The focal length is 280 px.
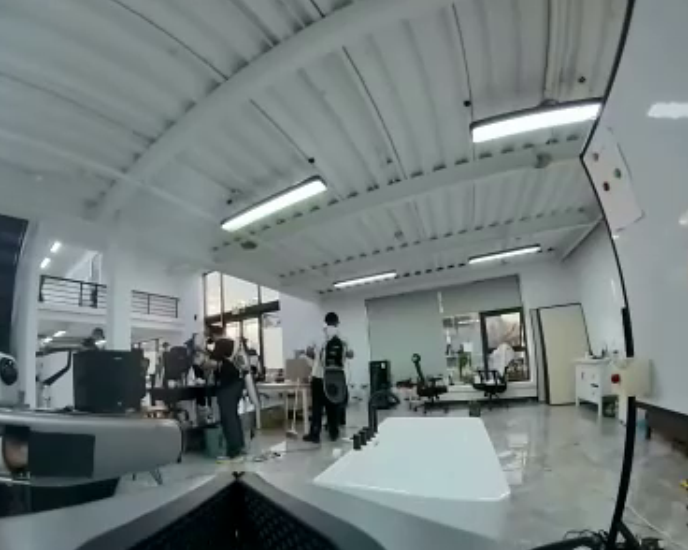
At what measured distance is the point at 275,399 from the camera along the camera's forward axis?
180.32 inches

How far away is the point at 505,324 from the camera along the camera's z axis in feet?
17.83

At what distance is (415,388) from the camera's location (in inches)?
215.23

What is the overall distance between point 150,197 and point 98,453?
10.291 feet

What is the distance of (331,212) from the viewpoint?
3.31m

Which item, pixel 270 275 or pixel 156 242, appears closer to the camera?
pixel 156 242

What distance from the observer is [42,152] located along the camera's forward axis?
55.90 inches

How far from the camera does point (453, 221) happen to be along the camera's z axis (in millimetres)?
4168

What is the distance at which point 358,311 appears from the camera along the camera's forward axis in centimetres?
581.7

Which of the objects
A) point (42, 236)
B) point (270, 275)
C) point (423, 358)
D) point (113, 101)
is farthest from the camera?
point (423, 358)

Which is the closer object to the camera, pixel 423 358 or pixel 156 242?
pixel 156 242

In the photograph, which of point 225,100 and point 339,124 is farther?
point 339,124

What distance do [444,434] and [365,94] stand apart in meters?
2.29

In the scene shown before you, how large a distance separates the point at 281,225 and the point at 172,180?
144.3cm

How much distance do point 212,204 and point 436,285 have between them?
4.31 metres

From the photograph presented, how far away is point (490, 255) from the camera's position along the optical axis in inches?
178.09

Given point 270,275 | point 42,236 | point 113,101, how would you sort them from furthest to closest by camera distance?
1. point 270,275
2. point 42,236
3. point 113,101

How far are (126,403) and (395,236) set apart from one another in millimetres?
4067

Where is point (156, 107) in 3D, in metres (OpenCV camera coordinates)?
(-1.172, -1.254, 1.621)

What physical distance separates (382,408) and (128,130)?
5761 millimetres

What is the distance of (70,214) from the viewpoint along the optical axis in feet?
6.42

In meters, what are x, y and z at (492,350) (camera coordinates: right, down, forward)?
(2.913, 1.302, 5.404)

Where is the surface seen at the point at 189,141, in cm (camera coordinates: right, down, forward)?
(-100.8, -101.2, 179.9)
